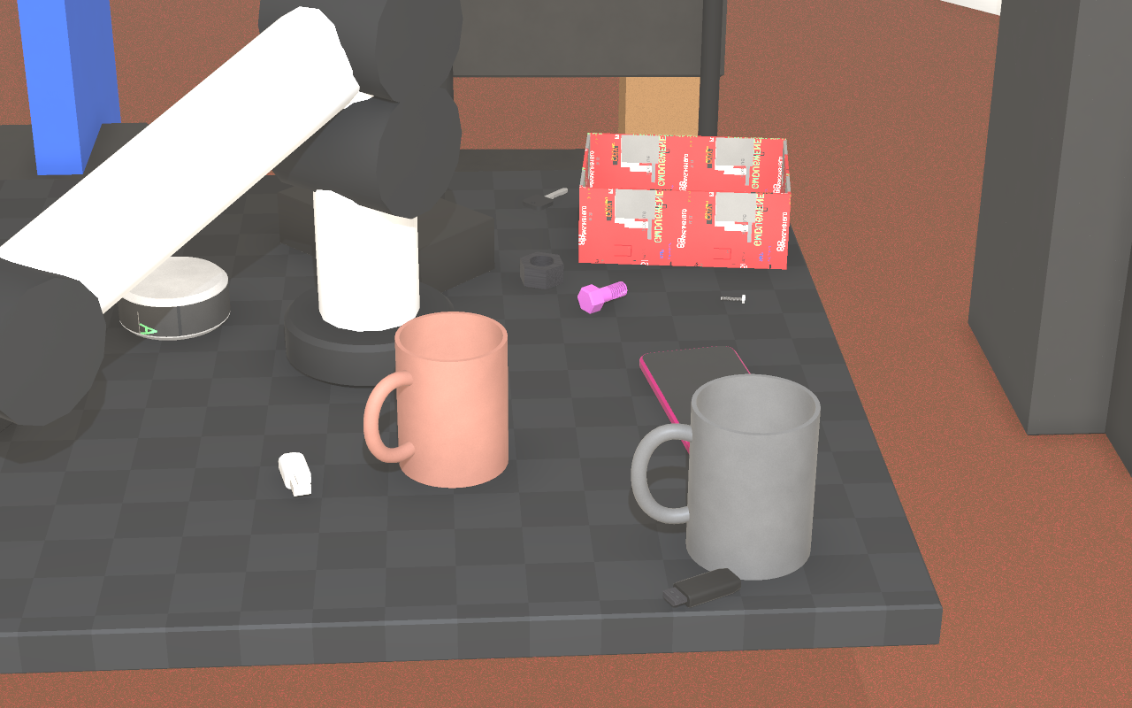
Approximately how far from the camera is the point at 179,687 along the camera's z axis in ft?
8.64

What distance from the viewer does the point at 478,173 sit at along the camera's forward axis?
1.89 m

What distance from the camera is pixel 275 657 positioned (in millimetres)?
1258

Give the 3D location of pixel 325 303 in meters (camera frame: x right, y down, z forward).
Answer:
(-0.177, -0.037, 1.530)

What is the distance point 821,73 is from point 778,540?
3533mm

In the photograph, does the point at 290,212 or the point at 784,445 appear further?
the point at 290,212

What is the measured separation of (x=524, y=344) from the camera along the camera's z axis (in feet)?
5.19

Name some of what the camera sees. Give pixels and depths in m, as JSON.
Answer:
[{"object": "plug", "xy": [703, 588], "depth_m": 1.271}, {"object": "mug", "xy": [447, 400], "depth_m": 1.363}]

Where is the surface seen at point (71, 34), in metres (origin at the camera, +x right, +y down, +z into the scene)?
(-0.673, -0.435, 2.836)

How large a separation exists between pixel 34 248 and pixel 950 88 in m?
3.55

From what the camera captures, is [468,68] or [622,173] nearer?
[622,173]

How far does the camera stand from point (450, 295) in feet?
5.44

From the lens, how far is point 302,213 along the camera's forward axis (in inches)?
67.38

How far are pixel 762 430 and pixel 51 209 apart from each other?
0.48 meters

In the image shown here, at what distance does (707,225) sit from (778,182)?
0.14m

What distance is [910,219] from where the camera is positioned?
13.025ft

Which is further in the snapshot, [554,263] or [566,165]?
[566,165]

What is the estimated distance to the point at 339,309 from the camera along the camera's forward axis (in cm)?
152.0
